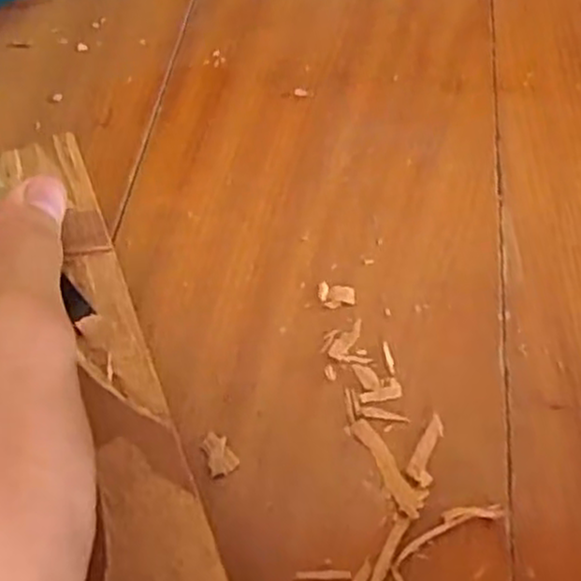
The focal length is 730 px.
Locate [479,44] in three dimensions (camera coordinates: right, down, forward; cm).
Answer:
(8.1, -10.6, 31.1)

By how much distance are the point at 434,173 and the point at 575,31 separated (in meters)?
0.104

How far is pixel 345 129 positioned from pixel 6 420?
0.618 ft

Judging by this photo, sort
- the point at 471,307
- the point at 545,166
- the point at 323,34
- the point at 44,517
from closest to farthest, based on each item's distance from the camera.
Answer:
the point at 44,517 → the point at 471,307 → the point at 545,166 → the point at 323,34

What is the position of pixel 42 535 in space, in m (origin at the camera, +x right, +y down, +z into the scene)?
(-0.043, 0.041, 0.132)

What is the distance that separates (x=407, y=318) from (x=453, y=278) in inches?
0.89

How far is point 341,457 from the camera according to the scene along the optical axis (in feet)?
0.743

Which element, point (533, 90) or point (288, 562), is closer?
point (288, 562)

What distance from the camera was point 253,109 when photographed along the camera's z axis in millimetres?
290

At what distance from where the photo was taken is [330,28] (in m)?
0.310

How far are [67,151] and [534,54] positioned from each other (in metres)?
0.199

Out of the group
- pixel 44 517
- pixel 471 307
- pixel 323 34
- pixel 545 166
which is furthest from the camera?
pixel 323 34

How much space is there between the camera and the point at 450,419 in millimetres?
234

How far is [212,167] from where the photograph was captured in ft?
0.900

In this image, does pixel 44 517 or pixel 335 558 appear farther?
pixel 335 558

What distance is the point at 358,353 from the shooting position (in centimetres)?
24.1

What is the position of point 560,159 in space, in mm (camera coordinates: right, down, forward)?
(99, -50, 278)

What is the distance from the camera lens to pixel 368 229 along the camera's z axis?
26.3cm

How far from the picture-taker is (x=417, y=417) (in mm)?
233

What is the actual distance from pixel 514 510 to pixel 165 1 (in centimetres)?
24.4

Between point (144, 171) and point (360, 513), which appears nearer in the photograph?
point (360, 513)

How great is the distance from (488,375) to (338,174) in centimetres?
8.7

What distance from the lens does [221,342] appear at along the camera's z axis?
24.1 cm
